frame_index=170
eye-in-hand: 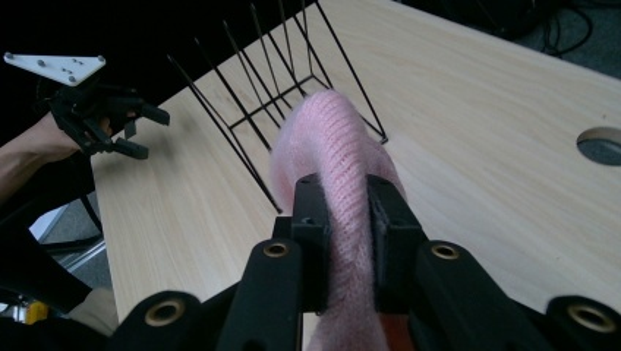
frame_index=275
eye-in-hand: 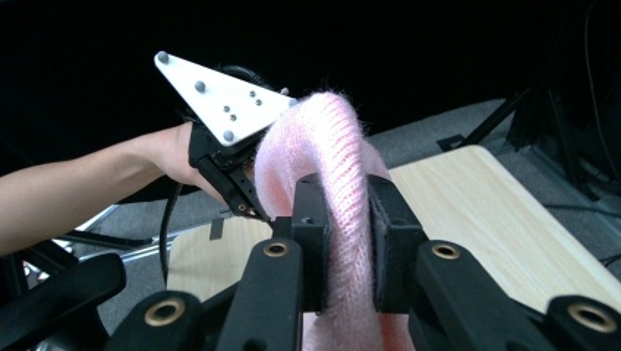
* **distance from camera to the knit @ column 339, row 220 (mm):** 84
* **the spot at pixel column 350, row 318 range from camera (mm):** 81
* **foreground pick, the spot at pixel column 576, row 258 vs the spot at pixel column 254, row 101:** spot at pixel column 254, row 101
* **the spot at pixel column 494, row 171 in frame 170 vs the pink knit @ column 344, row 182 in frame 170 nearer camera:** pink knit @ column 344, row 182 in frame 170
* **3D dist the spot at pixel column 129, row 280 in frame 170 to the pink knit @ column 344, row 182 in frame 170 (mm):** 404
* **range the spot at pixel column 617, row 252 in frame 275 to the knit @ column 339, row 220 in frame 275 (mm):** 1438
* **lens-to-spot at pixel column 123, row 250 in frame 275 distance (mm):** 1370
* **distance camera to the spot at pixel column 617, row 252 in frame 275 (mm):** 1064
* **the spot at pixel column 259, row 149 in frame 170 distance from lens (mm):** 451
